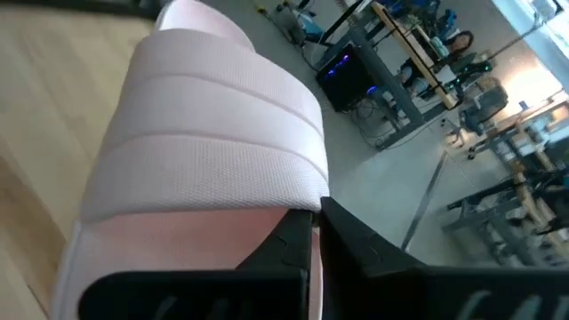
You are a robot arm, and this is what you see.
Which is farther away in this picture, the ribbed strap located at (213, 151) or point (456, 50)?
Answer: Point (456, 50)
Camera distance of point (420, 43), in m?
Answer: Approximately 2.920 meters
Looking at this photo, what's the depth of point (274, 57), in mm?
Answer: Approximately 2780 millimeters
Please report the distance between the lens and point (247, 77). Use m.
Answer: Approximately 0.115 meters
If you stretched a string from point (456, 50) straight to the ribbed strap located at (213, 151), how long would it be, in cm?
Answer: Approximately 372.4 centimeters
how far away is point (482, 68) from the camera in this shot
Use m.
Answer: Approximately 2.797 meters
